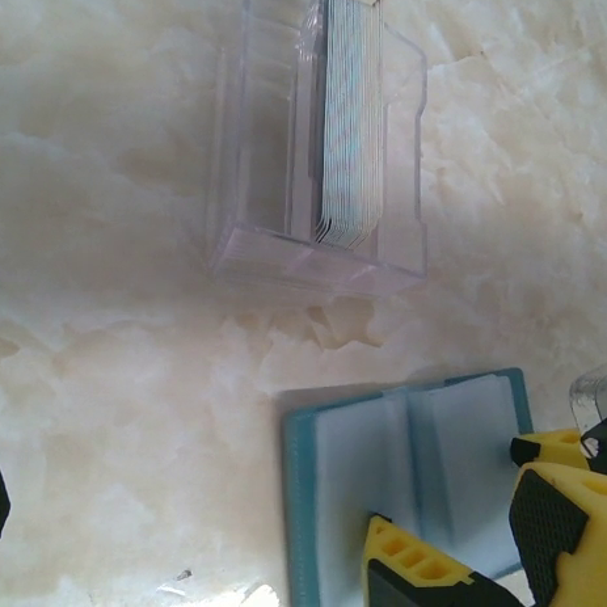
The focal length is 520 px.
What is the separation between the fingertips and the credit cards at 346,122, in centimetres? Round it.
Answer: Approximately 12 centimeters
